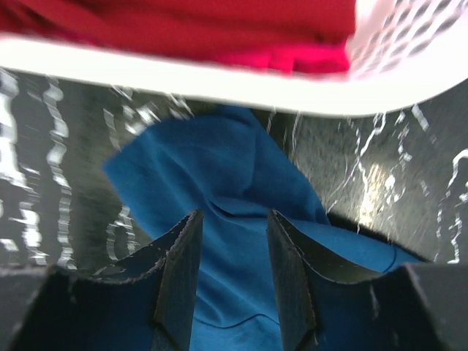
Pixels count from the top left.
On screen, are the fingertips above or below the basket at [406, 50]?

In the image, the fingertips are below the basket at [406, 50].

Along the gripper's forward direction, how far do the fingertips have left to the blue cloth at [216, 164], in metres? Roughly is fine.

Looks like 0.04 m.

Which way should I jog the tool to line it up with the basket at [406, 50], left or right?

Confirmed: right.

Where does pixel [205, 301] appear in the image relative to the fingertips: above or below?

In the image, pixel [205, 301] is below the fingertips.

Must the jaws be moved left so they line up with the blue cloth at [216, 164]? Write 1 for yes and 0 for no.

1

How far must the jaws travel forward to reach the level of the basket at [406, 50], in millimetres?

I'd say 29 mm.

